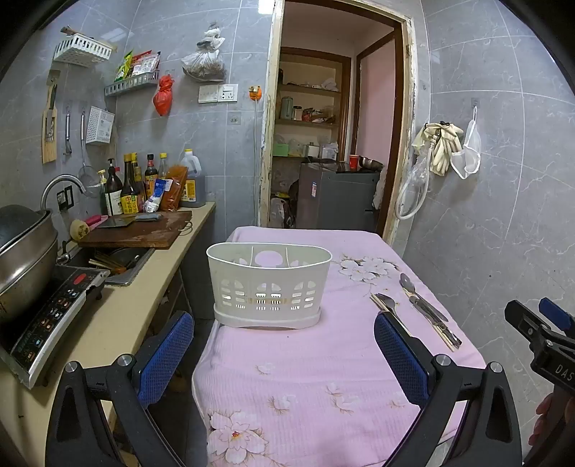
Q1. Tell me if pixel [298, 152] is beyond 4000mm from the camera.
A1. no

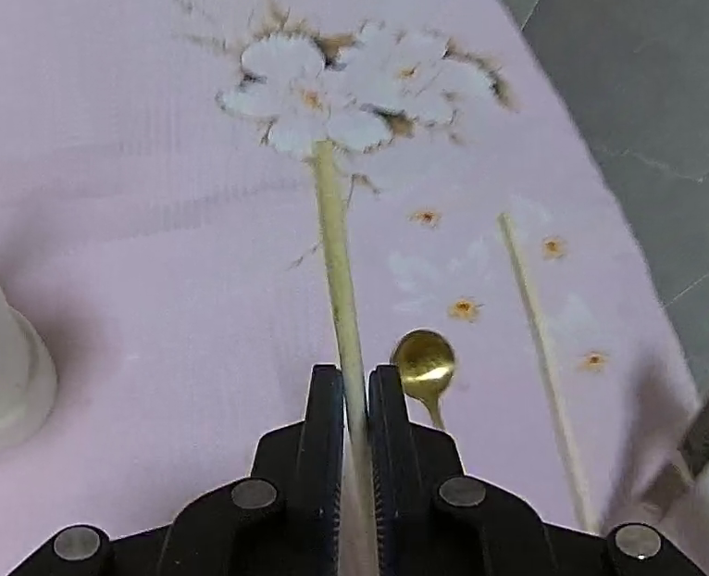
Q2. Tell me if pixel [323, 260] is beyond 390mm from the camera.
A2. no

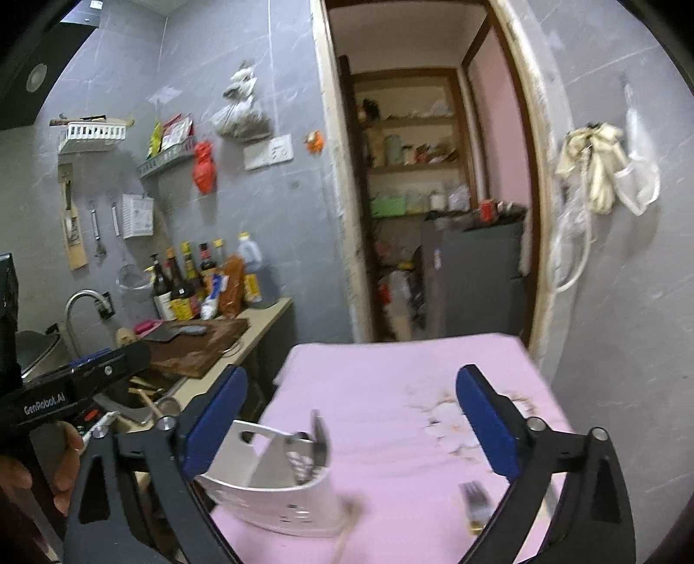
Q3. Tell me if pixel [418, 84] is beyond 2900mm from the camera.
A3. no

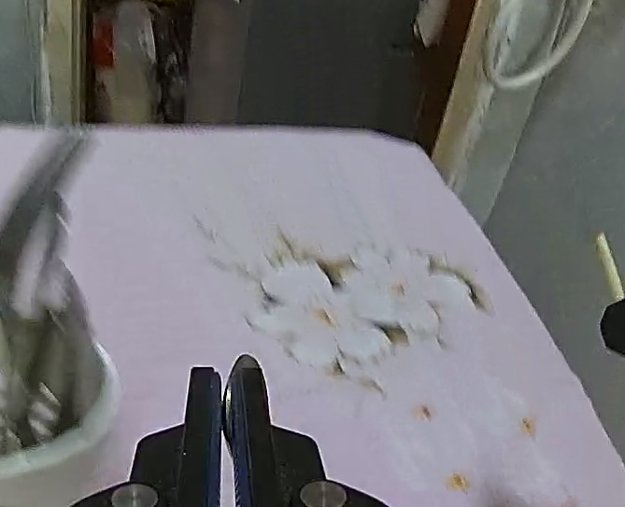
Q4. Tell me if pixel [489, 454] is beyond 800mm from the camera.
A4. no

